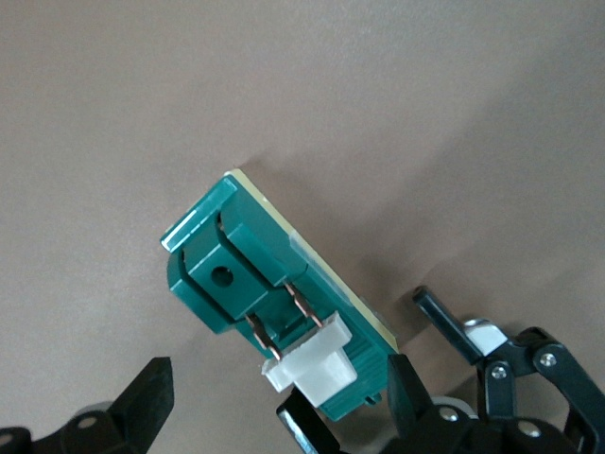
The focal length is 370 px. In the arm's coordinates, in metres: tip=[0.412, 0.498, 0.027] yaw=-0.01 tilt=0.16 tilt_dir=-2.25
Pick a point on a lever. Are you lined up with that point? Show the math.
Lever: pixel (312, 370)
Where the gripper would land: (280, 361)
Gap right in the picture ≈ 0.015 m
Gap up in the picture ≈ 0.008 m (as if seen from straight overhead; perspective puts the point's pixel below the landing spot)
Picture right, in the arm's axes = (cos(yaw), sin(yaw)) = (cos(-0.01), sin(-0.01)) = (1.000, -0.010)
Picture up, in the arm's axes = (-sin(yaw), cos(yaw)) = (0.010, 1.000)
Move = gap right × picture right + gap up × picture up = 0.015 × (1.000, -0.010) + 0.008 × (0.010, 1.000) = (0.015, 0.008) m
Target = tip + move = (0.412, 0.498) + (0.015, 0.008) = (0.427, 0.506) m
Distance to move = √(0.015² + 0.008²) = 0.017 m
Lined up (within 0.02 m)? 0.017 < 0.02, so yes
